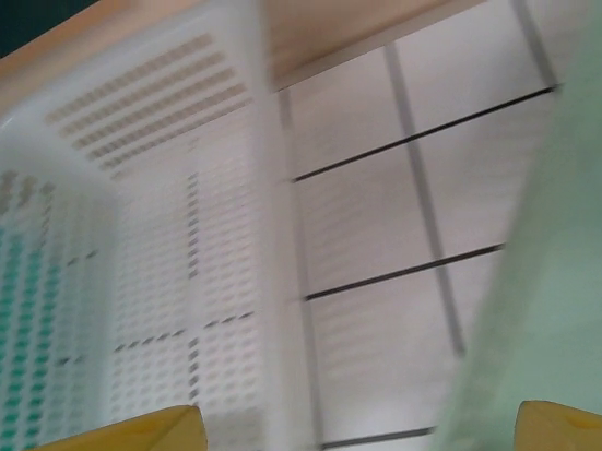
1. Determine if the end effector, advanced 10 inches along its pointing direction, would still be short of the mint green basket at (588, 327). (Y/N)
N.
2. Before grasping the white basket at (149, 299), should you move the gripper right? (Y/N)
N.
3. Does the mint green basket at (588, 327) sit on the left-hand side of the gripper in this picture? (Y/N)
N.
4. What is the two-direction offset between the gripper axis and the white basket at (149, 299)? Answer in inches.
6.8 left, 4.5 down
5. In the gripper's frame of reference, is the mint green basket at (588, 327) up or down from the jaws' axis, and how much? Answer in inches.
2.5 down
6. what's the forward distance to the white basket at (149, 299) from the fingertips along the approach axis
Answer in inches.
9.6
